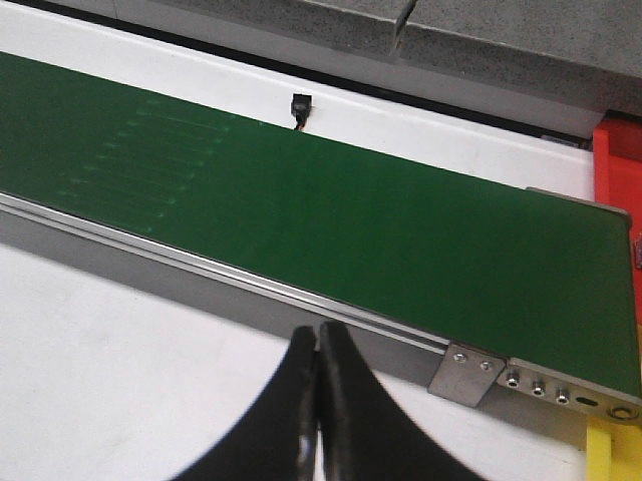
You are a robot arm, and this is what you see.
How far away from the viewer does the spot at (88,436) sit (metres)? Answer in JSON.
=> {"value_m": 0.316}
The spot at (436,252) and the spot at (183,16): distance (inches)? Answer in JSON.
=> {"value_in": 17.4}
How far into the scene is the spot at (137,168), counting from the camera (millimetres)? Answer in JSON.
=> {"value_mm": 377}
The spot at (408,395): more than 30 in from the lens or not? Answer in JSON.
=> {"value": false}
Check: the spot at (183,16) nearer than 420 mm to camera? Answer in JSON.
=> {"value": false}
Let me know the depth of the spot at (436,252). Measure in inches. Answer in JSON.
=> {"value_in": 13.3}
